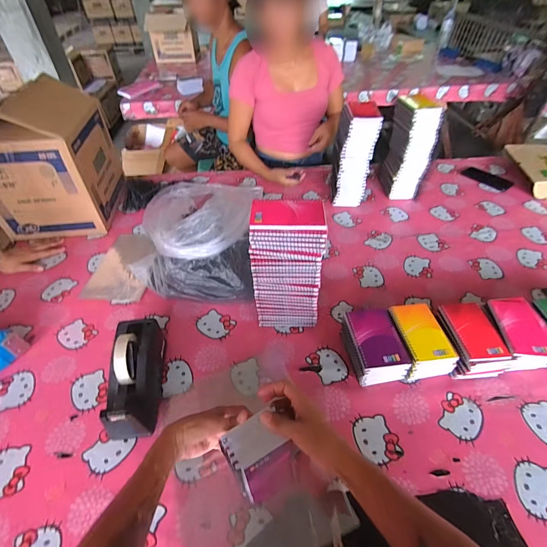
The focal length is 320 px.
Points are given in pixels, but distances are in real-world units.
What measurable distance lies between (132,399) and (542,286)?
3.393ft

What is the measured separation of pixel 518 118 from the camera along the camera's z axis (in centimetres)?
201.4

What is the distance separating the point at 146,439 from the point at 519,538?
0.618m

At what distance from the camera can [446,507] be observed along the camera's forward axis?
0.506 metres

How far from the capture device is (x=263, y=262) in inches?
23.64

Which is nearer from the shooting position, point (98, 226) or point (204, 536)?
point (204, 536)

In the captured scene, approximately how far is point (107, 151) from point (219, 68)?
828mm

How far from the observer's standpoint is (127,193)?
1.144 m

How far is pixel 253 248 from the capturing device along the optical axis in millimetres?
575

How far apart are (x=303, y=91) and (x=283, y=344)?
922 millimetres

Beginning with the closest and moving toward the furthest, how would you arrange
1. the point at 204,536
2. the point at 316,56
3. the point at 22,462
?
the point at 204,536, the point at 22,462, the point at 316,56

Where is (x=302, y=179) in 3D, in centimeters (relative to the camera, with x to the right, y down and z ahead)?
(10.3, -33.7, 114.5)

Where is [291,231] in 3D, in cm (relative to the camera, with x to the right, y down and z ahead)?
(3.1, -7.3, 54.9)

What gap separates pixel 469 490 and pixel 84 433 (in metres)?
0.674

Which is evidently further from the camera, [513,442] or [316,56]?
[316,56]

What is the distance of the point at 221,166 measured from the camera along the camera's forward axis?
5.571 feet

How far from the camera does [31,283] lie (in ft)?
2.824

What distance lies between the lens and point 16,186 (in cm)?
88.3

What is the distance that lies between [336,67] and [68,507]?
144.6 cm

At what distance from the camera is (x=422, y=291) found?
81.9cm

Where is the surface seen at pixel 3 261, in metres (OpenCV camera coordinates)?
(-0.740, -0.033, 0.874)

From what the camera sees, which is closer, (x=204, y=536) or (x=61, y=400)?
(x=204, y=536)

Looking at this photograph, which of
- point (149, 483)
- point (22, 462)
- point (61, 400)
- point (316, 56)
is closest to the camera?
point (149, 483)
